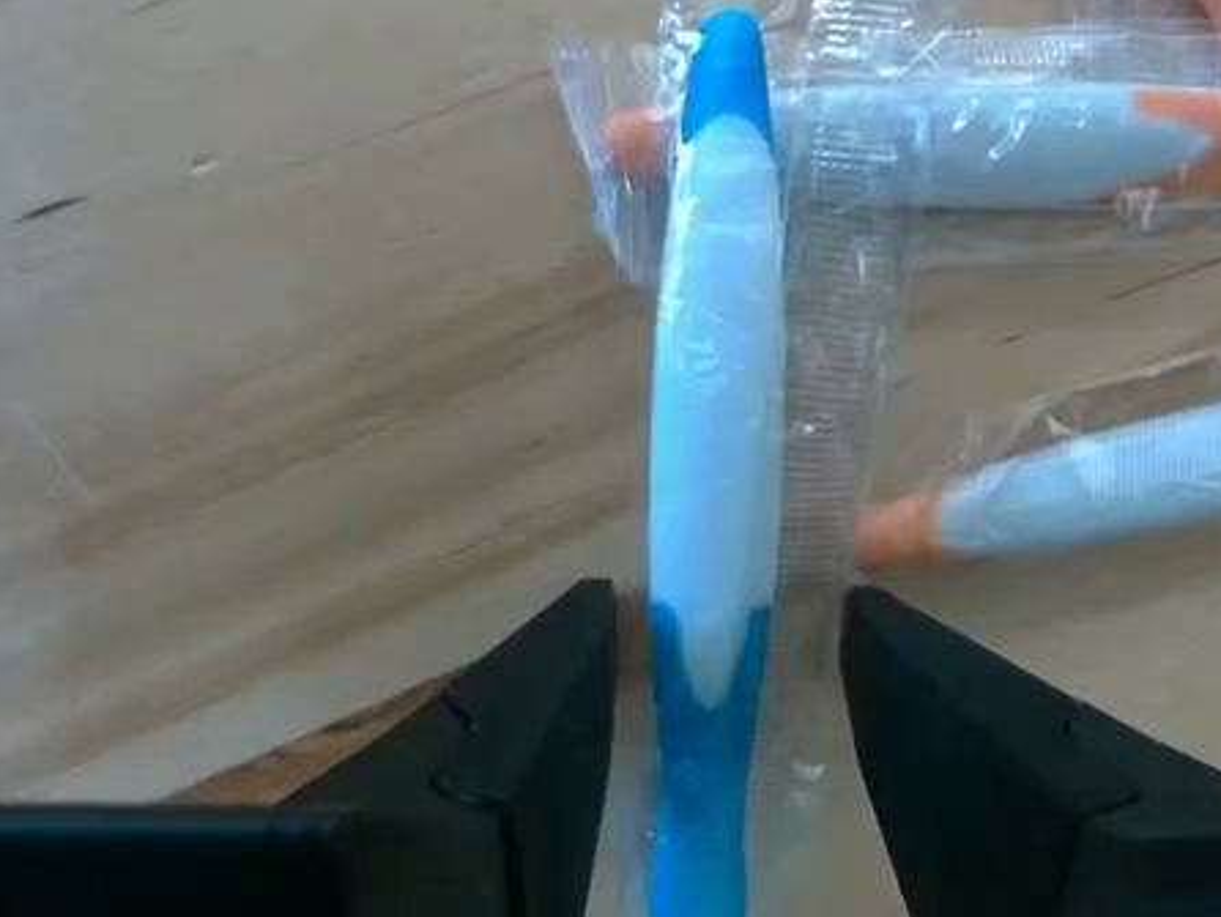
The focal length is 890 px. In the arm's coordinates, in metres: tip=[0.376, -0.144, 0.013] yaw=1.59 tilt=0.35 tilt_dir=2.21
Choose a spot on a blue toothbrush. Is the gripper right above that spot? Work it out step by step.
Blue toothbrush: at (713, 387)
Going straight down, the gripper lands at: (722, 630)
Offset right in the picture ≈ -0.006 m
Offset up in the picture ≈ 0.031 m
Picture right, in the arm's axes = (cos(yaw), sin(yaw)) = (cos(1.59), sin(1.59)) = (-0.019, 1.000)
Picture up, in the arm's axes = (-sin(yaw), cos(yaw)) = (-1.000, -0.019)
Move = offset right · picture right + offset up · picture up = -0.006 · (-0.019, 1.000) + 0.031 · (-1.000, -0.019) = (-0.031, -0.007) m
Target = tip + move = (0.376, -0.144) + (-0.031, -0.007) = (0.345, -0.151) m
Length of the move = √((-0.031)² + (-0.007)²) = 0.032 m
Lined up (within 0.02 m)? 0.032 ≥ 0.02, so no
